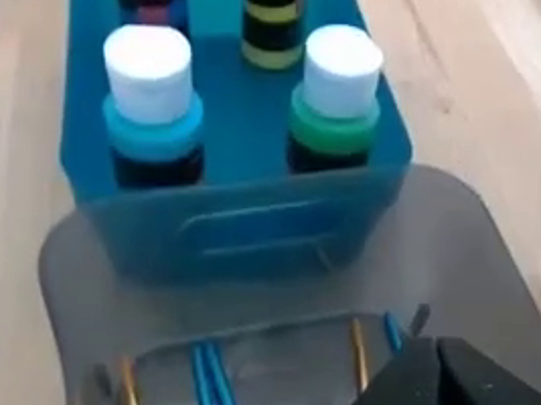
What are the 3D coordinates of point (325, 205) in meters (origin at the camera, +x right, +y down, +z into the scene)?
(0.020, 0.001, 0.233)

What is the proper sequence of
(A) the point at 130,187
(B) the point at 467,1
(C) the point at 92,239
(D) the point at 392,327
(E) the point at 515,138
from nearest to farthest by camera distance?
(C) the point at 92,239, (A) the point at 130,187, (D) the point at 392,327, (E) the point at 515,138, (B) the point at 467,1

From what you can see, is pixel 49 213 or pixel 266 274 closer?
pixel 266 274

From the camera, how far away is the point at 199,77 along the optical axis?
36.9cm

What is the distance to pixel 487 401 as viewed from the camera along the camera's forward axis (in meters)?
0.075

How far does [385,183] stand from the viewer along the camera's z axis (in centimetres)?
23.2

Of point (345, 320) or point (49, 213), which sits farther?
point (49, 213)

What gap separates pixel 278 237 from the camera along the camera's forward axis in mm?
244

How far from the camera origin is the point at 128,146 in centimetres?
23.5

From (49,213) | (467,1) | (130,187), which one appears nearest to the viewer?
(130,187)

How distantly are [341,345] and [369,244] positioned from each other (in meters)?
0.044

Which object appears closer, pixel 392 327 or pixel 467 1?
pixel 392 327

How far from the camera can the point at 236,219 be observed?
23.0 cm

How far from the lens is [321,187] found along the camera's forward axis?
0.736 ft

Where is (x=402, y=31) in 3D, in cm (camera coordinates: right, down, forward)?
(8.4, -10.8, 41.4)

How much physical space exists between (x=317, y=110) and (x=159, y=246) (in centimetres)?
7.4

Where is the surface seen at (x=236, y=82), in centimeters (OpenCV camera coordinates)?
(-1.7, -6.5, 36.8)

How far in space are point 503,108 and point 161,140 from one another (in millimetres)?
226

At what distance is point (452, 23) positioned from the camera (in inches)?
16.77

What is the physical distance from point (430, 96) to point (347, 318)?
0.530ft

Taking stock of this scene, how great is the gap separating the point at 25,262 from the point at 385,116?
16.0 cm

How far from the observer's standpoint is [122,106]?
0.230m
